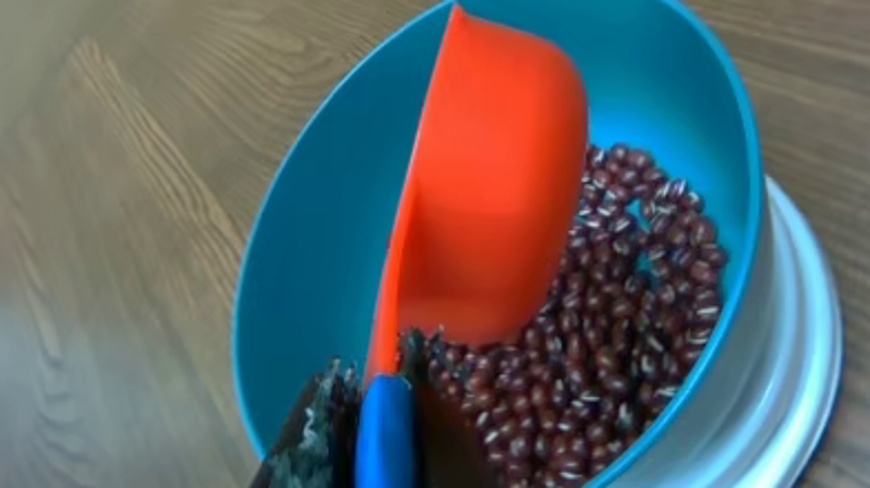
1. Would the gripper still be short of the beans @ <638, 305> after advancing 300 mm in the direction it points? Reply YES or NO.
NO.
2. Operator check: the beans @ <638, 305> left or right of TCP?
Right.
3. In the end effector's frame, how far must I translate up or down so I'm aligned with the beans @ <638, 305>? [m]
Down 0.061 m.
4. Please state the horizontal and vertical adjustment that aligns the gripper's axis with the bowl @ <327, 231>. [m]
Left 0.027 m, then down 0.070 m.
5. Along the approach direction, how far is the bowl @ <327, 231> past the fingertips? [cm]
16.1 cm.
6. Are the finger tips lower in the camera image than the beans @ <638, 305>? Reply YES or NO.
YES.
